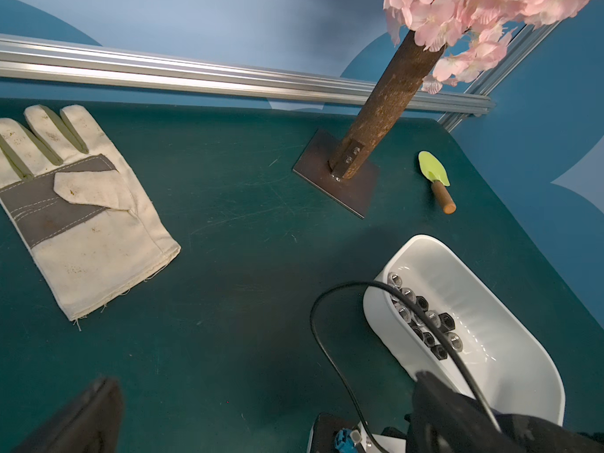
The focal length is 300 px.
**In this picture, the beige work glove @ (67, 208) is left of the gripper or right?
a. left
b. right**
a

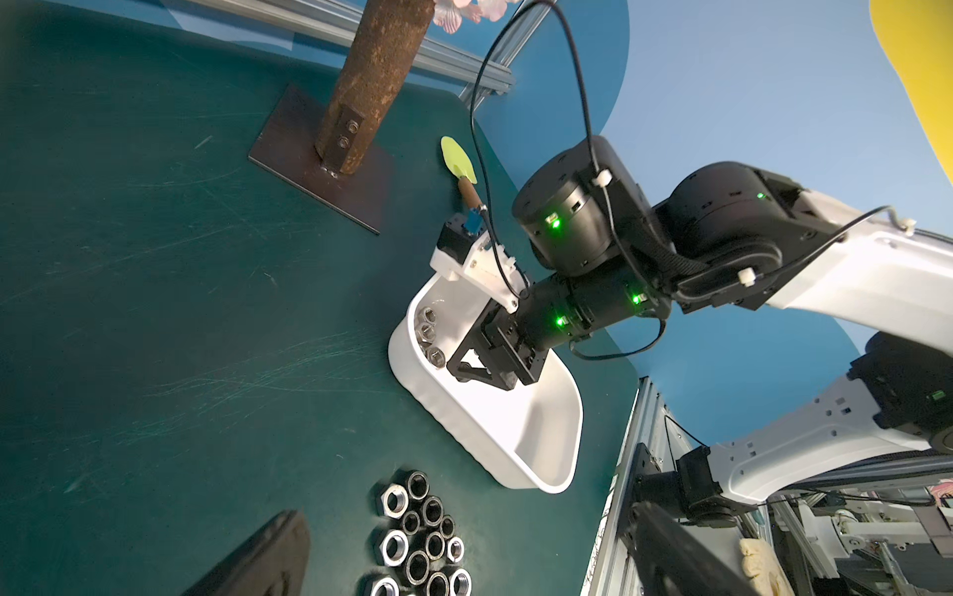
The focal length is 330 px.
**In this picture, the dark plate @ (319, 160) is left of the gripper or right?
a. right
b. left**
b

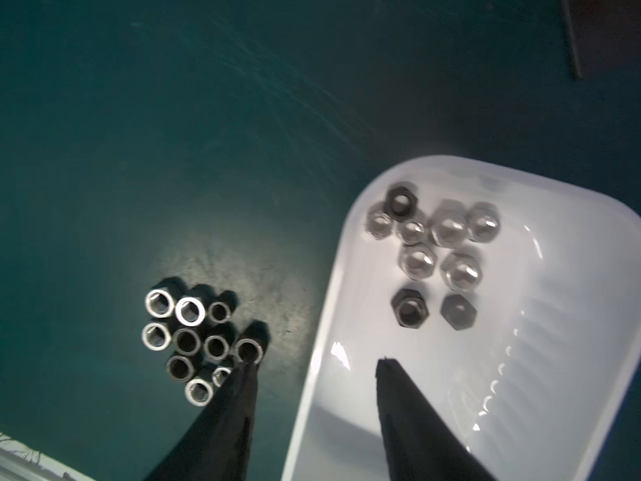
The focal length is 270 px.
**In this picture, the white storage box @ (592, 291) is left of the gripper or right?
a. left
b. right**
b

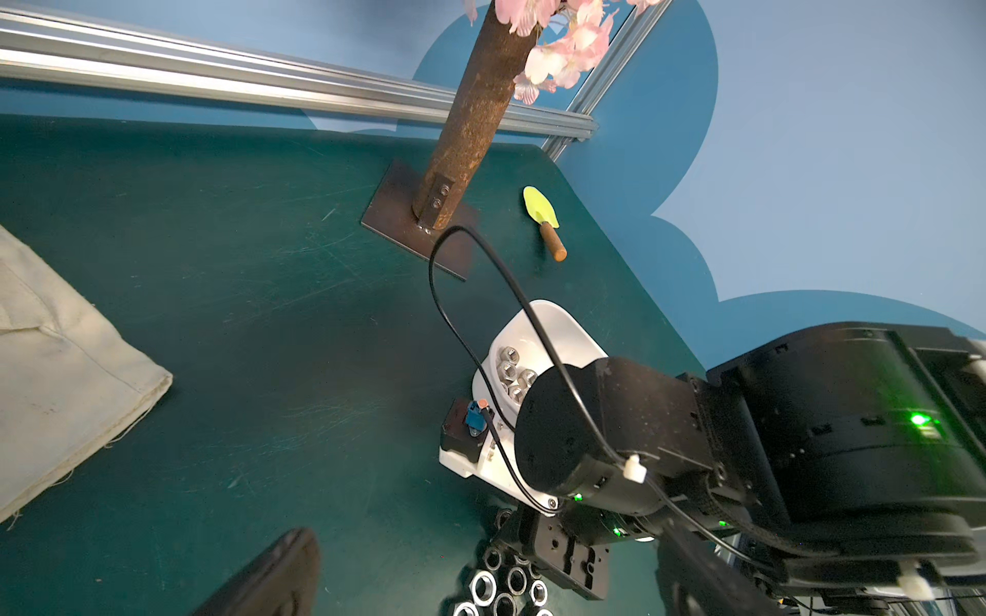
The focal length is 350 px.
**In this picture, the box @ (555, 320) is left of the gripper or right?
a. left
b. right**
b

